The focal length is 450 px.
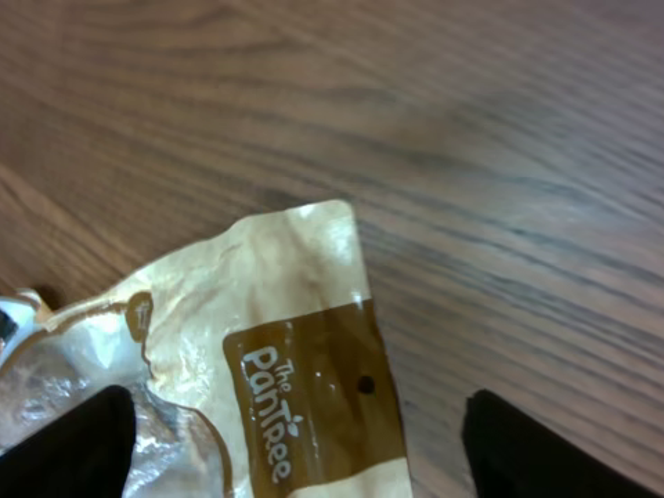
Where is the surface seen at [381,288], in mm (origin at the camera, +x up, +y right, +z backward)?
(-16, 20, -189)

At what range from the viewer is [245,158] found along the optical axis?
0.197 metres

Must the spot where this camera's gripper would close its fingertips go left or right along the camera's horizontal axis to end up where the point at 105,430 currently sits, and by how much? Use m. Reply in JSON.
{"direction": "left", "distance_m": 0.035}

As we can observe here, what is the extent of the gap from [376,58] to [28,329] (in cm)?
19.9

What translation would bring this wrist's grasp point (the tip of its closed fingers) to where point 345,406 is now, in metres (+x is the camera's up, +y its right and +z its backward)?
(-0.030, 0.011, -0.089)

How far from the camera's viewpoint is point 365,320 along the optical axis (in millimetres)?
189

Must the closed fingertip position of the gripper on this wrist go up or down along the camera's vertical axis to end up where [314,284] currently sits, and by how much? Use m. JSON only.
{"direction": "up", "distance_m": 0.020}

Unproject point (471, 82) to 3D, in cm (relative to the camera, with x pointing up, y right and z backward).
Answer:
(6.4, 5.3, -17.6)

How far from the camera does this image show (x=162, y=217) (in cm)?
20.8

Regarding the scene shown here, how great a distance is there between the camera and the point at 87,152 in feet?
0.703

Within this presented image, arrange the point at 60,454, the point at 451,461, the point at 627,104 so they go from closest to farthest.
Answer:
the point at 60,454
the point at 627,104
the point at 451,461

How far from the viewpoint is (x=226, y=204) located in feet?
0.659

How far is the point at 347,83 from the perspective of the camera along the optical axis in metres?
0.186

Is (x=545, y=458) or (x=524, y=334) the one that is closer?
(x=545, y=458)

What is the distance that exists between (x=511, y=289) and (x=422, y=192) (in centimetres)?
5.1

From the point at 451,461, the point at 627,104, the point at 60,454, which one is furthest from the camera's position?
the point at 451,461

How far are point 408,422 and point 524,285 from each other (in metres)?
0.073

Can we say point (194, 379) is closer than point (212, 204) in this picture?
Yes

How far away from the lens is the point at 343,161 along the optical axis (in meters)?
0.188

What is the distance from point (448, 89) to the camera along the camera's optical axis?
7.01 inches

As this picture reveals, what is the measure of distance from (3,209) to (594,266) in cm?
28.0

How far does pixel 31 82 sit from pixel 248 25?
122mm

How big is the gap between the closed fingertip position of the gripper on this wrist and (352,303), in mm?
96

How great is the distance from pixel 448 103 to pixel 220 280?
0.383 feet

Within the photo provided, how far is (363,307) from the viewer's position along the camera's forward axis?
7.45 inches

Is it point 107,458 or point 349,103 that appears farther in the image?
point 349,103

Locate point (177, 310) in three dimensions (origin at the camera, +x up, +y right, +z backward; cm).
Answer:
(-2.6, -6.6, -18.9)
